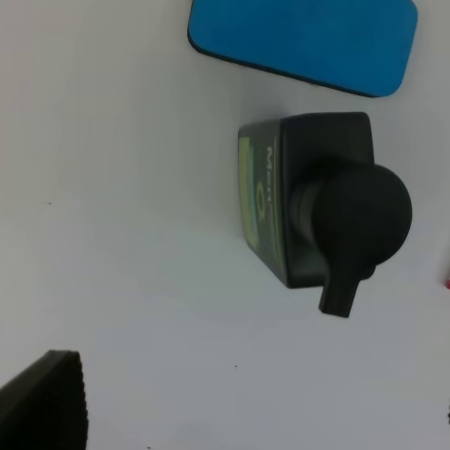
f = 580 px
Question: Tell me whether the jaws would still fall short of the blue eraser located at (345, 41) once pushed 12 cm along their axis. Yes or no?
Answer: Yes.

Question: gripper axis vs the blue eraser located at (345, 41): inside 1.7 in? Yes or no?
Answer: No.

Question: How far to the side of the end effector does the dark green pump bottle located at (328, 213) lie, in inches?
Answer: 0.8 right

